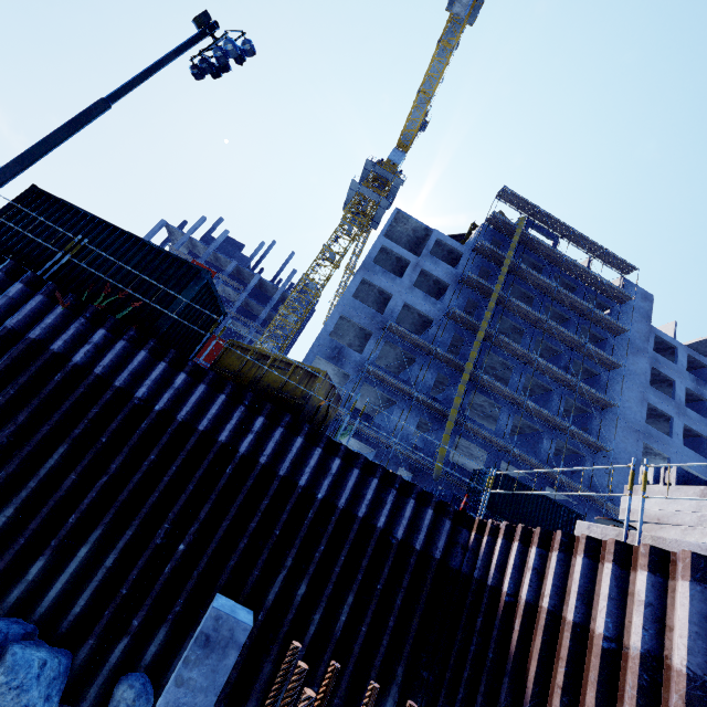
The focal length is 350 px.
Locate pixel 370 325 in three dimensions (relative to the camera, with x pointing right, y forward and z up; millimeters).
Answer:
(1343, 27734, 2210)

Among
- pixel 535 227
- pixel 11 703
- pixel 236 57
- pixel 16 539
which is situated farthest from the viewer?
pixel 535 227

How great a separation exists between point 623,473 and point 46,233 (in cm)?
3849

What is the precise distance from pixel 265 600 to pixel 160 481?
315 centimetres

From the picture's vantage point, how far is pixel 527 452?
27.4 m

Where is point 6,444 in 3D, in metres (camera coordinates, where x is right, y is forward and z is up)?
(-6.66, 6.78, -1.75)

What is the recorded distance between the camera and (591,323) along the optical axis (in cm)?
3344

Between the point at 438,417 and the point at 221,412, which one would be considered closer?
the point at 221,412

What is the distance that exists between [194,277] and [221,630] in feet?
27.0

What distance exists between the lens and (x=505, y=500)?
797 inches

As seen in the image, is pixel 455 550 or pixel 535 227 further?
pixel 535 227

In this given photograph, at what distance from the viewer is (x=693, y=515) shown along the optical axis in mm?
7289

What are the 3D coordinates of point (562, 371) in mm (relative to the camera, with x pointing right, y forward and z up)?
(17016, 28734, -1482)

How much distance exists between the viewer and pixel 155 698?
6.07 metres

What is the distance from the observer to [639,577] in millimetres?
4645

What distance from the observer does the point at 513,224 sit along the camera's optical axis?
33125 millimetres

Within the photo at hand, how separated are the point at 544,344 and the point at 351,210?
29207 mm

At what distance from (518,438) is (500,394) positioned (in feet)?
22.2

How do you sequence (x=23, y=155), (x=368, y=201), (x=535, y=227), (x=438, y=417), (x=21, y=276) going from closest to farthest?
1. (x=21, y=276)
2. (x=23, y=155)
3. (x=438, y=417)
4. (x=535, y=227)
5. (x=368, y=201)

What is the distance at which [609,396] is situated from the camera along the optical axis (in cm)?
3134

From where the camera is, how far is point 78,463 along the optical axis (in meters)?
6.93

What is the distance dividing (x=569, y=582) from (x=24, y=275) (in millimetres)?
12269
